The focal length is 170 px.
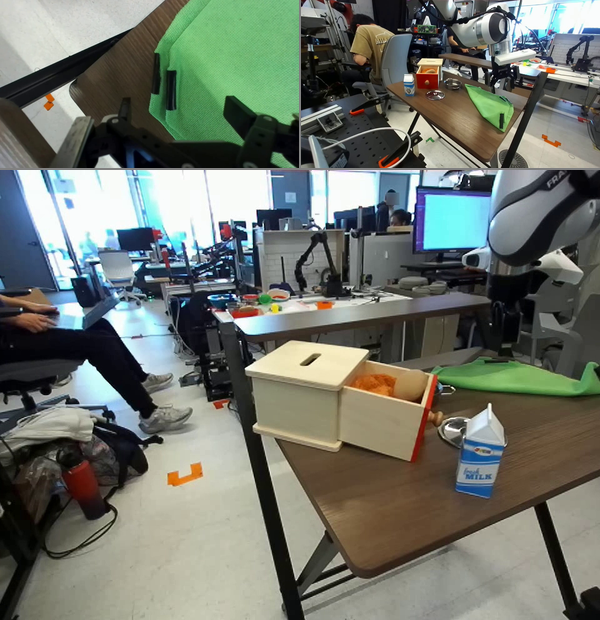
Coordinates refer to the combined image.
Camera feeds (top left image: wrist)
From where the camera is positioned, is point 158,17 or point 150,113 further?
point 150,113

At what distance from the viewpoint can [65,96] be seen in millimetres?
1129

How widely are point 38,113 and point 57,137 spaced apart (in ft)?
0.699

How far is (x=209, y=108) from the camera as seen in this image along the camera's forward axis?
0.200 metres

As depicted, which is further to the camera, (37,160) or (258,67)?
(258,67)

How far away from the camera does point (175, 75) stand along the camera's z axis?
0.198 m

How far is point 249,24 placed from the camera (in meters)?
0.177

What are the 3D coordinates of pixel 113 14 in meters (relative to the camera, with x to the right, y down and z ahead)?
(-0.182, -0.357, 0.877)

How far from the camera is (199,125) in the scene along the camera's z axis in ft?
0.677

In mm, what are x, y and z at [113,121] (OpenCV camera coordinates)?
(-23, 24, 112)

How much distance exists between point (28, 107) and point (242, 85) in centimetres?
142.4

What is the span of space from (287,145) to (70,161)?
12.4cm

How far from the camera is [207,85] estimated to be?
19.6cm

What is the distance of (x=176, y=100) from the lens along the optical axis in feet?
0.679

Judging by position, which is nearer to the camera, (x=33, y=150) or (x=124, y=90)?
(x=33, y=150)

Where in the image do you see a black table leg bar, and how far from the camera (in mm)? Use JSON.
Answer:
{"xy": [58, 63], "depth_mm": 217}

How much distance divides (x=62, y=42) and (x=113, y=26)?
31.9 cm

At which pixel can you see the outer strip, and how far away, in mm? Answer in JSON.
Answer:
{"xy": [156, 73], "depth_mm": 203}

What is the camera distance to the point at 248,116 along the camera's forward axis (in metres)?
0.121
